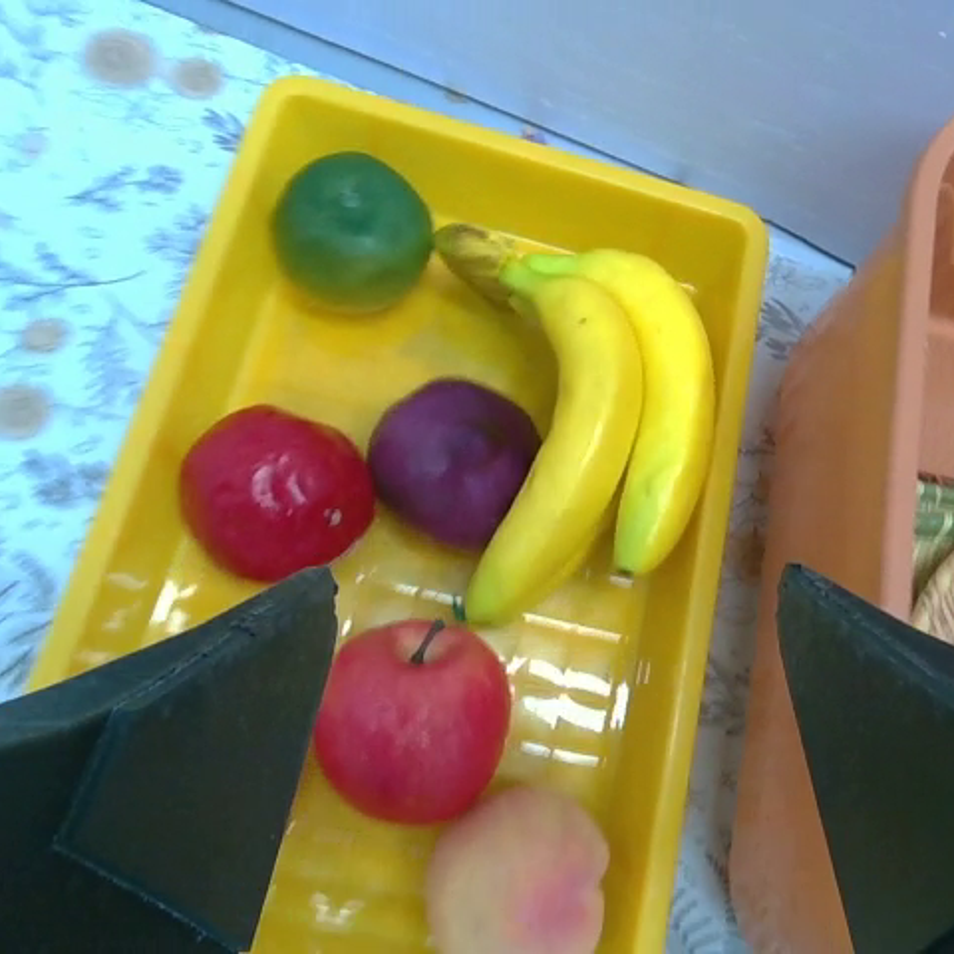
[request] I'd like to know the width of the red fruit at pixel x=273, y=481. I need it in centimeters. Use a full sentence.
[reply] The span of the red fruit at pixel x=273, y=481 from edge to edge is 7.0 centimeters.
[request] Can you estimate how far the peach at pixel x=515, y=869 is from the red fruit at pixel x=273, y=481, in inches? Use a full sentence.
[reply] In the real scene, the red fruit at pixel x=273, y=481 and the peach at pixel x=515, y=869 are separated by 6.6 inches, point to point.
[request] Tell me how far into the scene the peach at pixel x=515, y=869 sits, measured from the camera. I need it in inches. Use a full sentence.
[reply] The peach at pixel x=515, y=869 has a depth from the camera of 10.8 inches.
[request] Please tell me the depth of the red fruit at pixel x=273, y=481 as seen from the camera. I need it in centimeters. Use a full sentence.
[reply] From where the picture was taken, the red fruit at pixel x=273, y=481 is about 29.6 centimeters away.
